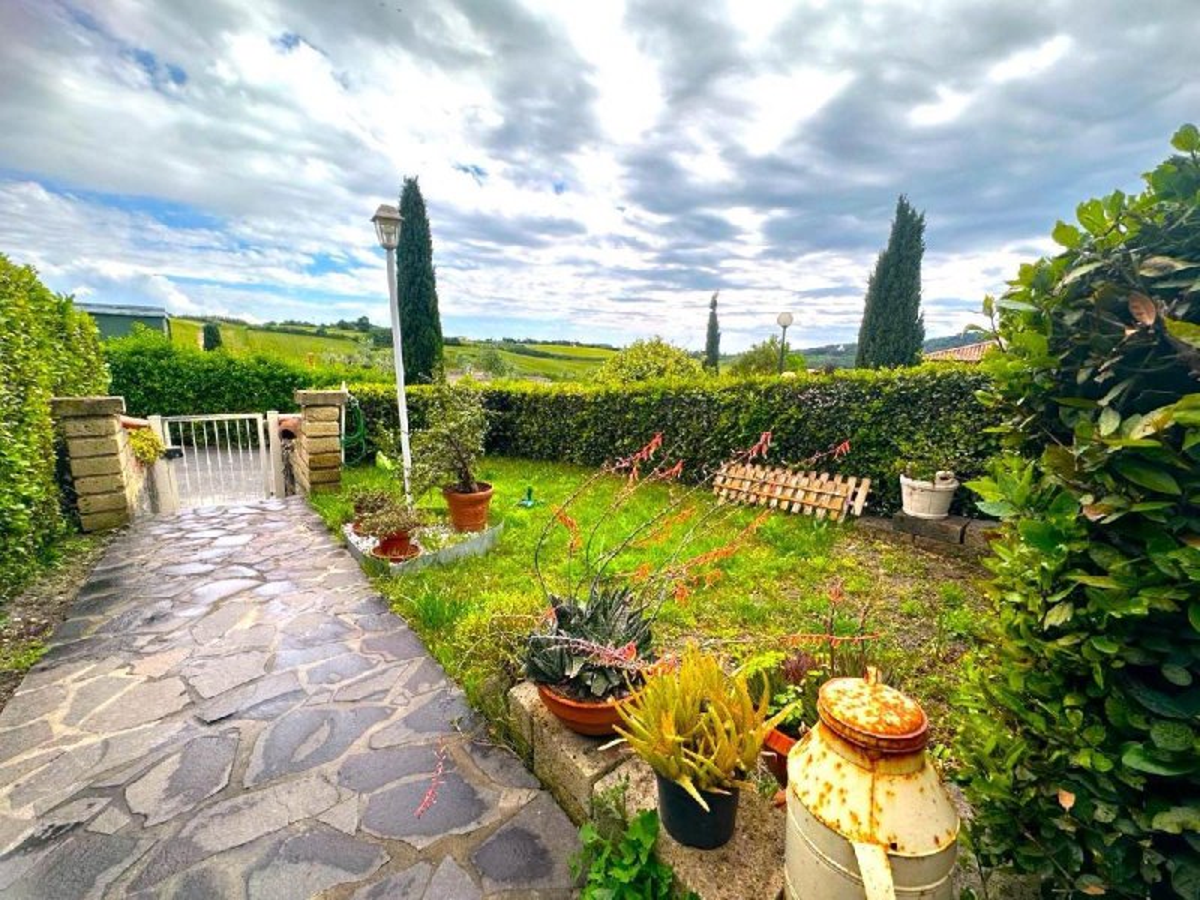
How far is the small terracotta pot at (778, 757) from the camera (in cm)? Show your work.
Opposite edges: (791, 736), (780, 787)
Physical size ~ 17.3 cm
Apparent size = sqrt((791 - 780)**2 + (787 - 736)**2) = 52 px
Focal length ~ 480 px
Distance from the camera = focal length * physical size / apparent size = 480 * 17.3 / 52 = 159.7 cm
